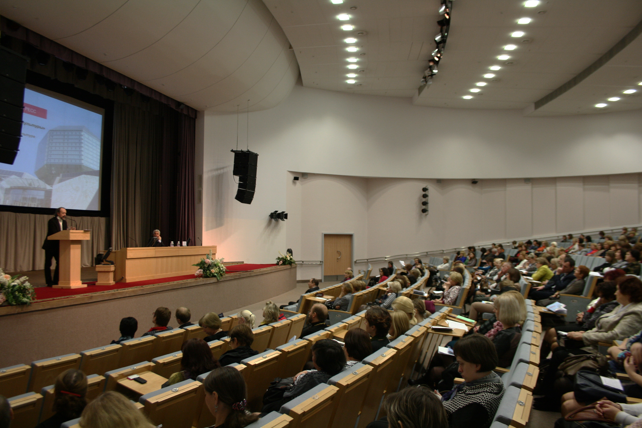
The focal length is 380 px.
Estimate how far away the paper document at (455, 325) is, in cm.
385.5
